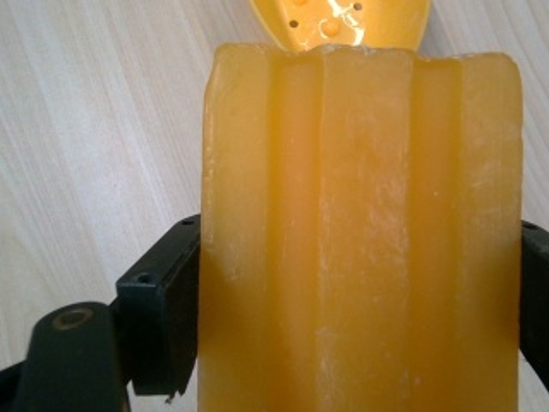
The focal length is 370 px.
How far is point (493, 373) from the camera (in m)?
0.074
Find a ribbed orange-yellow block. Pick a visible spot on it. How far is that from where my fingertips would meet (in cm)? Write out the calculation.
Where the fingertips would meet: pixel (344, 227), depth ≈ 11.2 cm
Ribbed orange-yellow block: pixel (359, 277), depth ≈ 7.3 cm
Ahead = object depth − fingertip depth = 7.3 − 11.2 = -3.9 cm
Right of the fingertips ≈ 0.0 cm
Down from the fingertips ≈ 0.7 cm
Distance = √(ahead² + right² + down²) = √((-3.9)² + 0.0² + 0.7²) = 4.0 cm
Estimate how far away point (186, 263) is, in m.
0.072
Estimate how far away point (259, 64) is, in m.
0.076
